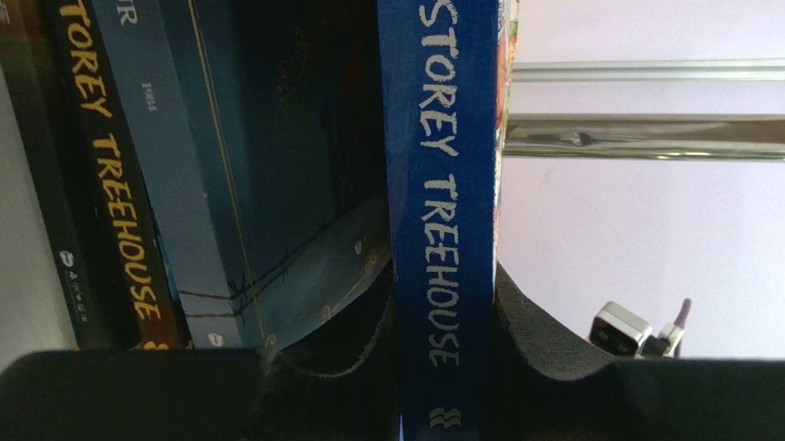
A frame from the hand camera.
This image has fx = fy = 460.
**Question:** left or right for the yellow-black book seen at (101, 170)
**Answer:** left

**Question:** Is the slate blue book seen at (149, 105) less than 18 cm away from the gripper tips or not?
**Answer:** yes

